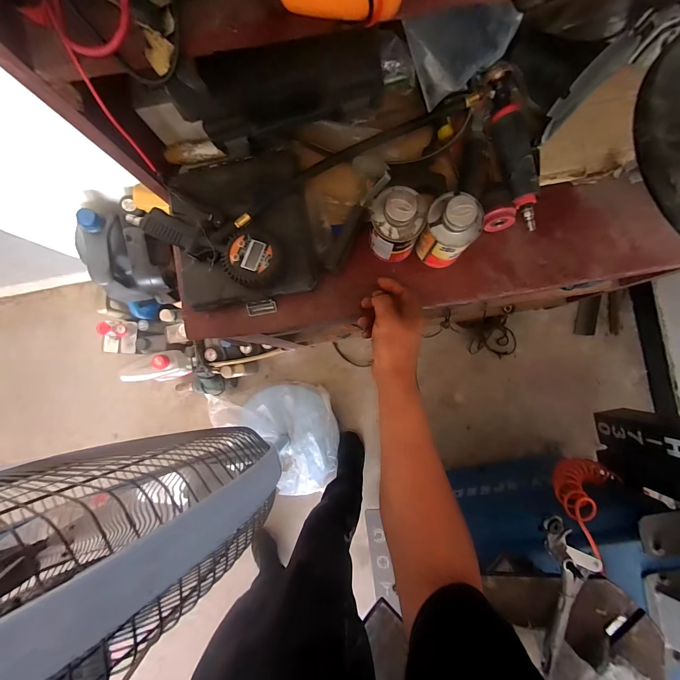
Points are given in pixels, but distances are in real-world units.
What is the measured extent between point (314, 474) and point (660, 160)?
1176 mm

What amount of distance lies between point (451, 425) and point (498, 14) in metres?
1.121

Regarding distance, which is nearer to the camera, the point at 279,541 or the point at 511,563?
the point at 511,563

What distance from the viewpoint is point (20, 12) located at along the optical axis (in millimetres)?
283

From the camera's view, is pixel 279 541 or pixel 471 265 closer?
pixel 471 265

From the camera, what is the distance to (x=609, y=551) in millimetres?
733

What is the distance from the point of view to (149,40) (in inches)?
10.53

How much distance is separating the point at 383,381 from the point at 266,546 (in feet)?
3.728

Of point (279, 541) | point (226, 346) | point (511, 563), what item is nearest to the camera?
point (511, 563)

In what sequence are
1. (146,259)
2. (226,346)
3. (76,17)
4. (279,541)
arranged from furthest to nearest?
(279,541)
(226,346)
(146,259)
(76,17)

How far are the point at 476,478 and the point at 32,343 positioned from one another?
1.770m

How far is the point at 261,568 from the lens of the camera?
1156 millimetres

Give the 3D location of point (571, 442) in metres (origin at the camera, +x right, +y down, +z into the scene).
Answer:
(0.863, 0.385, 1.152)

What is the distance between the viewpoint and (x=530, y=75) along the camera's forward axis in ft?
1.363

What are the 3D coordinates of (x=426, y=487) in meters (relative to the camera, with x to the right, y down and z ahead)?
(0.102, 0.173, 0.364)

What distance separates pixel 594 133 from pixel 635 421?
2.407 ft

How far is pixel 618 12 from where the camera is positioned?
442 millimetres

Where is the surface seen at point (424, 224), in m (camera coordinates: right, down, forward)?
(0.102, -0.137, 0.386)

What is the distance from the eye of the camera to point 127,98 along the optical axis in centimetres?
41.4

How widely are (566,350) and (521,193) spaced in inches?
39.51

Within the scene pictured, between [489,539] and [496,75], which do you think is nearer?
[496,75]

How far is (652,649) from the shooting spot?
1.630 ft

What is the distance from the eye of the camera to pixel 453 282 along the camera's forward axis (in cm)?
46.9
